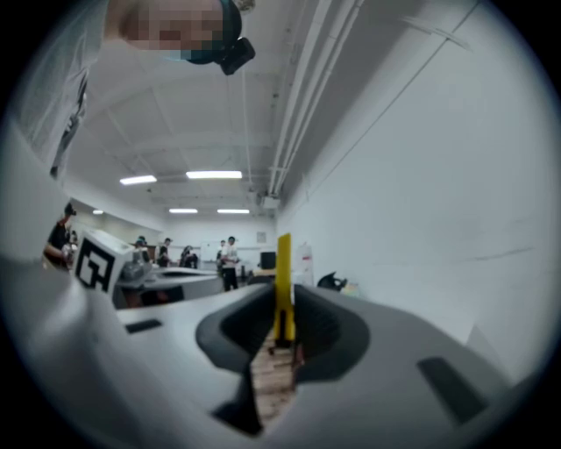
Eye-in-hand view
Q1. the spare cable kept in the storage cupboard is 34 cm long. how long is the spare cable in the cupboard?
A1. 34 cm

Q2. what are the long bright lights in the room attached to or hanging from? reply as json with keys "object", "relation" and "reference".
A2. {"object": "long bright lights", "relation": "on", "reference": "ceiling"}

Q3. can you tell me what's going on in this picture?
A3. it's a fisheye view from a gripper in a big white room, with a few people standing around in the background and someone close by at the upper left.

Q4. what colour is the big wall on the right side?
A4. white

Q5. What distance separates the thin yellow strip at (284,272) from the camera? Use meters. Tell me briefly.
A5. About 0.11 metres.

